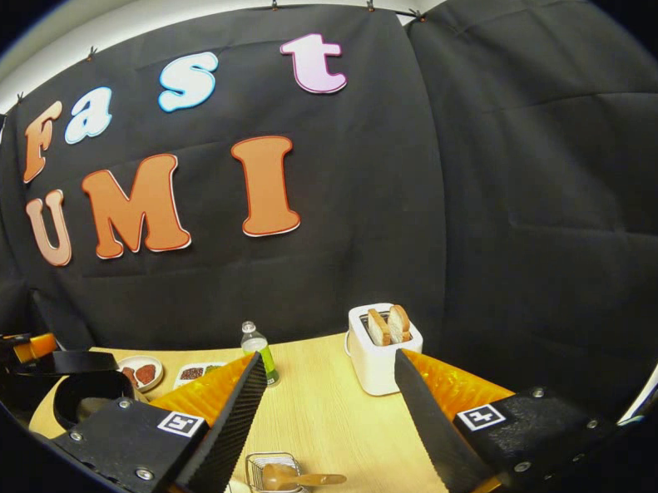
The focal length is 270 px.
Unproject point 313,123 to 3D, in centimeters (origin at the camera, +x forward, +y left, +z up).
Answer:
(71.1, 4.5, 41.3)

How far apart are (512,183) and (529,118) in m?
0.220

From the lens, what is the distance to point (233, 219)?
0.730 metres

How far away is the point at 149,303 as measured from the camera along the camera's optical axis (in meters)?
0.725

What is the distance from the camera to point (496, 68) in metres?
0.491

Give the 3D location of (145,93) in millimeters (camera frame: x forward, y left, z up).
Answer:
(558, 589, 552)

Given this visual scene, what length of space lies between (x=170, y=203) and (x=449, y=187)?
88.7 centimetres

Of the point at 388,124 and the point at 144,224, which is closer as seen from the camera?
the point at 144,224

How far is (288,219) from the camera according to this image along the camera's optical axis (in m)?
0.765

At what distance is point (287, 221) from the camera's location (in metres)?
0.766

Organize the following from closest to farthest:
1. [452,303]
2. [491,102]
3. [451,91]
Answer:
[491,102]
[451,91]
[452,303]

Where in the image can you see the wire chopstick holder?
[294, 492]

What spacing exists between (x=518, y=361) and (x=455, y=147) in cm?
79.9

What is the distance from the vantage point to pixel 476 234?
737 mm

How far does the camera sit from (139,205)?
647 mm

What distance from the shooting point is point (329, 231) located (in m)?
0.799

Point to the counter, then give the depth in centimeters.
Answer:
[329, 423], 43.6 centimeters

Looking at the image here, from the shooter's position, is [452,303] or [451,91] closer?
[451,91]

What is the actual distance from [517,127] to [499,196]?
0.773 feet
